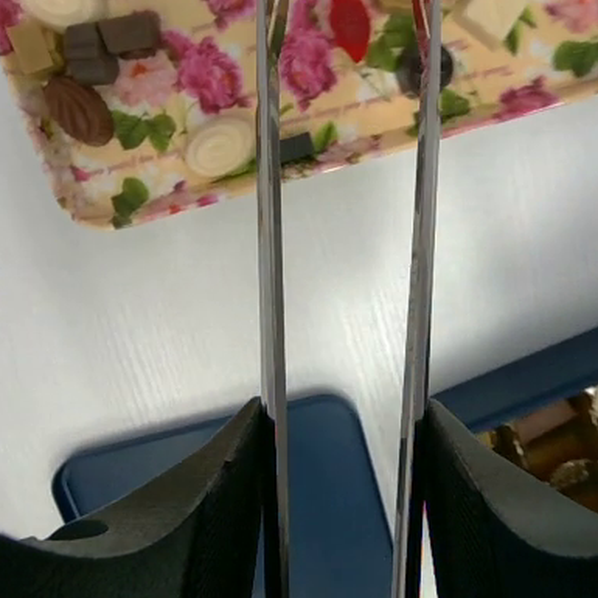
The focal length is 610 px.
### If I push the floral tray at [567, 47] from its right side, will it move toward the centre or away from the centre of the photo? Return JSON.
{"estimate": "toward the centre"}

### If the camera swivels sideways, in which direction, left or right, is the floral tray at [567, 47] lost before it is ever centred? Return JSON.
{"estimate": "left"}

